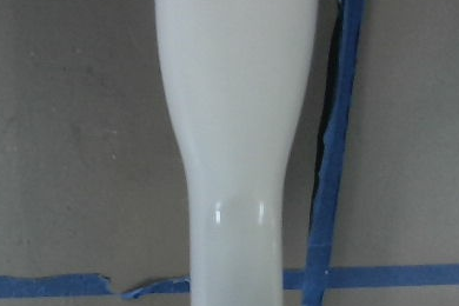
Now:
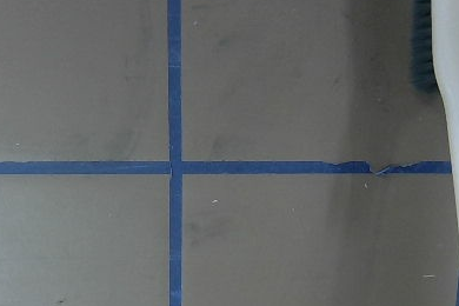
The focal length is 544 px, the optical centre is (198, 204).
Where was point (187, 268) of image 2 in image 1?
out of view
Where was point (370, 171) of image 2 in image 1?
[108, 291]
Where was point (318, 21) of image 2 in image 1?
out of view
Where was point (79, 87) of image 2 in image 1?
out of view
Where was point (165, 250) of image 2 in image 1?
out of view
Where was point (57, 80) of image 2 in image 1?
out of view
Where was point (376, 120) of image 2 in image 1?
[110, 198]
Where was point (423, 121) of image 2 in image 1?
hidden
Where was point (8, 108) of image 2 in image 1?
out of view
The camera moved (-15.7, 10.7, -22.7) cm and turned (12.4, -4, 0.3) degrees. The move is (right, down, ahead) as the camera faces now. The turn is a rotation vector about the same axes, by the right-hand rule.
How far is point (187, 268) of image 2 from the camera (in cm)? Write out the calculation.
Same point in image 1: out of view, so can't triangulate
Depth by eye ≈ 44.2 cm
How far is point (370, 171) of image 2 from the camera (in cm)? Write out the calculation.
Same point in image 1: (108, 291)
Lens distortion: small
Without the rotation = (108, 291) rotated by (-12.4, 4, -0.3) degrees = (143, 417)
Shift in y = 417 − 171 = 246 px
Pixels from centre = 417 − 204 = 213 px
Depth = (focal length × move down − pixels from centre × move ahead) / shift = (544 × 10.7 − 213 × (-22.7)) / 246 = (5820.8 − (-4835.1)) / 246 = 10655.9 / 246 = 43.3 cm
